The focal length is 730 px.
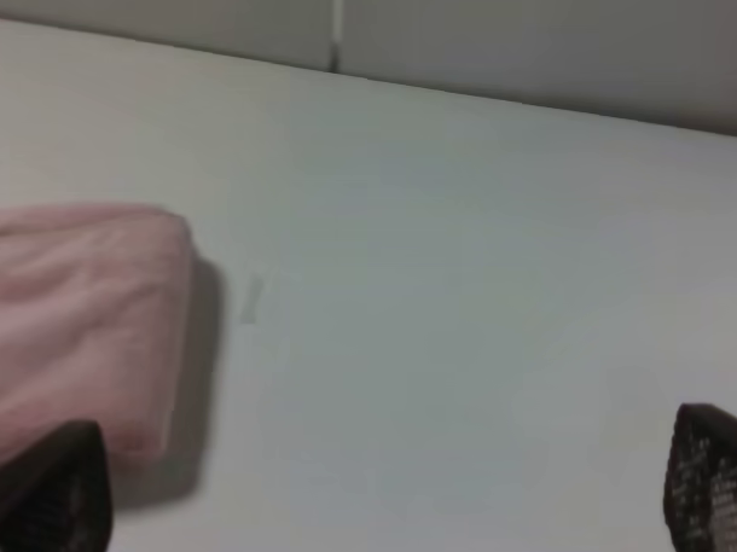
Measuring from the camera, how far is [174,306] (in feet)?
1.290

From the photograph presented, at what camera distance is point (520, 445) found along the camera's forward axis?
0.410 metres

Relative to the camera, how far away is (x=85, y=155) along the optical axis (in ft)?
1.695

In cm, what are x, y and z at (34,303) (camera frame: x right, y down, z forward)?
(-17.2, 1.4, 37.7)

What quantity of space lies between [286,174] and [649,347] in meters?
0.275

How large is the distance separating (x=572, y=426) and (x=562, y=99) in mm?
325

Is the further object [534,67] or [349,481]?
[534,67]

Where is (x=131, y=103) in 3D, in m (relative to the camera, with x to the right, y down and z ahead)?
(-0.181, -0.132, 0.560)

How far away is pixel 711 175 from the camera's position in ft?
1.953

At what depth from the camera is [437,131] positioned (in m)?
0.595

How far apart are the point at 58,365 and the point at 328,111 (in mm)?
321

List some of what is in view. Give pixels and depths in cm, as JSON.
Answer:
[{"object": "towel", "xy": [79, 313], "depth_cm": 37.0}]

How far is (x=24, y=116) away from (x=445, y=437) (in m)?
0.380

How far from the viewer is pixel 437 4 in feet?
1.893

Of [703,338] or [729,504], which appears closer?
[729,504]

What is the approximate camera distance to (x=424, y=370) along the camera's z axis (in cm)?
43.9

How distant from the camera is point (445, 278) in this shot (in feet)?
1.606

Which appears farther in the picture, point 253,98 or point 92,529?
point 253,98
